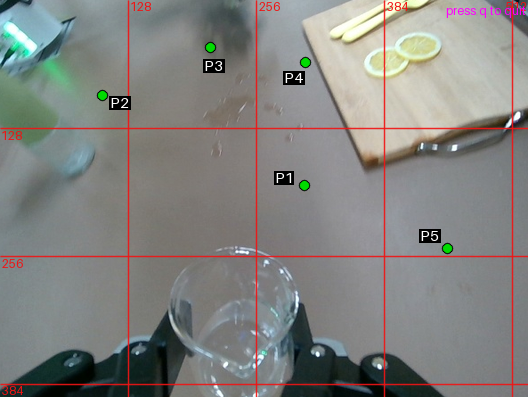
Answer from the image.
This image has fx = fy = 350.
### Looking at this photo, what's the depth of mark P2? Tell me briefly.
Maybe 0.703 m.

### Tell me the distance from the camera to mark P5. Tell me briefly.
Maybe 0.333 m.

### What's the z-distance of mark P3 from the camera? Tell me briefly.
0.668 m.

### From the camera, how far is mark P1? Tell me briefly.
About 0.426 m.

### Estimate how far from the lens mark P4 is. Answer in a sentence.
It's 0.550 m away.

